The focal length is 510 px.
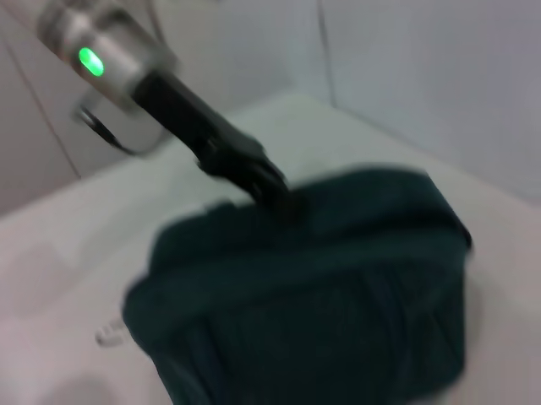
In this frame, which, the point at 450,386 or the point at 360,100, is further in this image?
the point at 360,100

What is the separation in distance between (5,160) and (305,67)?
1.03 m

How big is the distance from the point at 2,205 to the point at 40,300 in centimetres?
106.3

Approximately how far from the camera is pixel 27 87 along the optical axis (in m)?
1.35

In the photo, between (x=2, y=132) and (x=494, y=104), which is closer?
(x=494, y=104)

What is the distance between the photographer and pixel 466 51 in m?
0.50

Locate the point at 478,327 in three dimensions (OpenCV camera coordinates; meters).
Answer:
(0.170, 0.104, 0.433)

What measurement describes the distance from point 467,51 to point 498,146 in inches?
4.13

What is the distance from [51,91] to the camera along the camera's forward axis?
54.24 inches

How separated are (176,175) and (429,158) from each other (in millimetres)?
353

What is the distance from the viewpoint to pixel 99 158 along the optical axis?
1.53m

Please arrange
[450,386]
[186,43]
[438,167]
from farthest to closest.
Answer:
[186,43] > [438,167] > [450,386]

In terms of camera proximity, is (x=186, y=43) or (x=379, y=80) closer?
(x=379, y=80)

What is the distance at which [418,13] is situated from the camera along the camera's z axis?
0.52 m

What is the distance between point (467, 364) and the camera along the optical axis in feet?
1.35

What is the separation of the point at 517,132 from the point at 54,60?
120.1cm

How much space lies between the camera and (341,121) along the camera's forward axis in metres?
0.77

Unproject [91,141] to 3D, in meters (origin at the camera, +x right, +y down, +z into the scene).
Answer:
(-0.535, -0.183, 1.495)

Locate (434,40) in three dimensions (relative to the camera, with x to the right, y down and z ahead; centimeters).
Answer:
(16.0, -16.7, 52.5)

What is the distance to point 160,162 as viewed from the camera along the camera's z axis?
2.557 feet

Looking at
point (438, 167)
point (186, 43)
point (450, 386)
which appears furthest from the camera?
point (186, 43)

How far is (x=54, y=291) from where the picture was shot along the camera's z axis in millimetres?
588

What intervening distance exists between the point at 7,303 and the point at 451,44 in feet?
1.82
